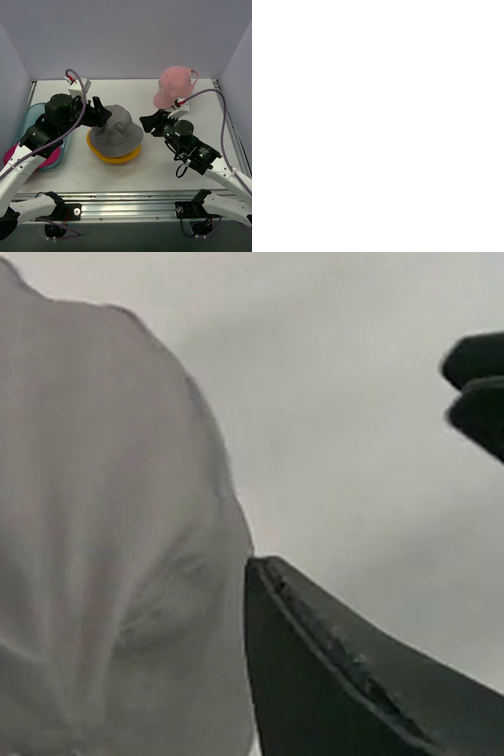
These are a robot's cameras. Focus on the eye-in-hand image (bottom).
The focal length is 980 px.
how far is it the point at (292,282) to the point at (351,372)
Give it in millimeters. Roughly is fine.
71 mm.
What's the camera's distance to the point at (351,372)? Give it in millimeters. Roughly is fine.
654 mm.
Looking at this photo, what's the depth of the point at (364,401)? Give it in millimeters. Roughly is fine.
651 mm.
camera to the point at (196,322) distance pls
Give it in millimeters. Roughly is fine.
603 mm.
